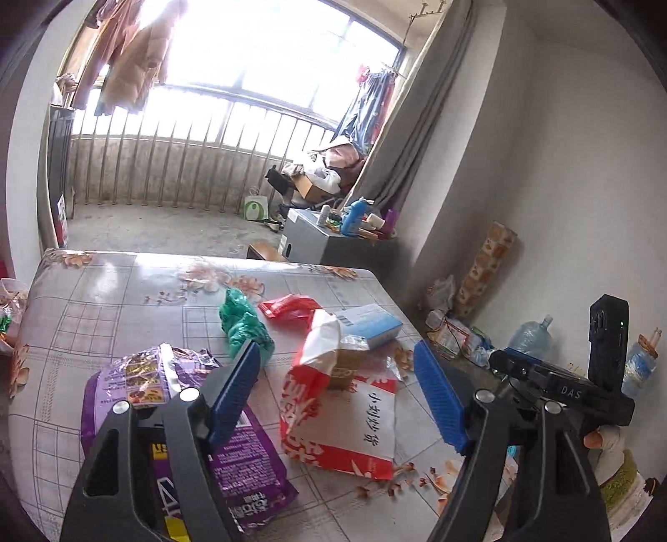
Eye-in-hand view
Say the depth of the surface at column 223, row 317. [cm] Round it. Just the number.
31
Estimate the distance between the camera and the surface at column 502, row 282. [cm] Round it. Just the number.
152
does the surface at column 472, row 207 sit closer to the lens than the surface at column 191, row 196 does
Yes.
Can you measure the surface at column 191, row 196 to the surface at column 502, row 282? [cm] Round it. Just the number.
251
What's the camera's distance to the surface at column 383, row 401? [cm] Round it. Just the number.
31
